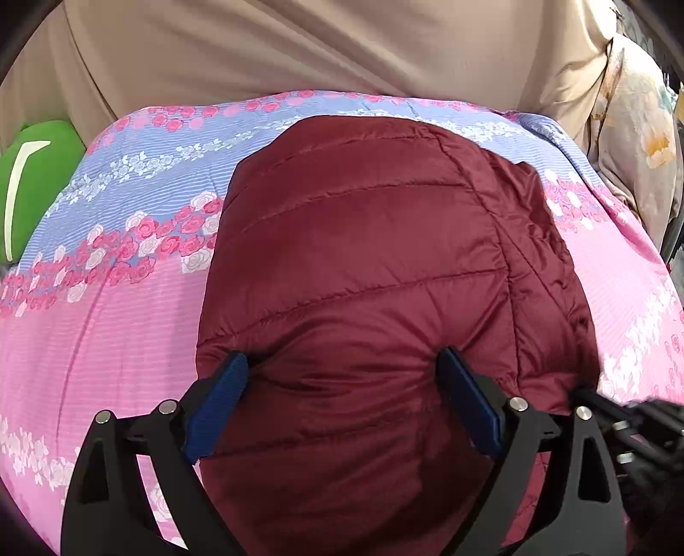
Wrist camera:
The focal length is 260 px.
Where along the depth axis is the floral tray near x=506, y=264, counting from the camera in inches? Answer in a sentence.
I can't spot any floral tray.
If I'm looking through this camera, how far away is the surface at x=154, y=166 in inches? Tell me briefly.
13.1 inches, roughly.
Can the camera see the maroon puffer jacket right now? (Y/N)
Y
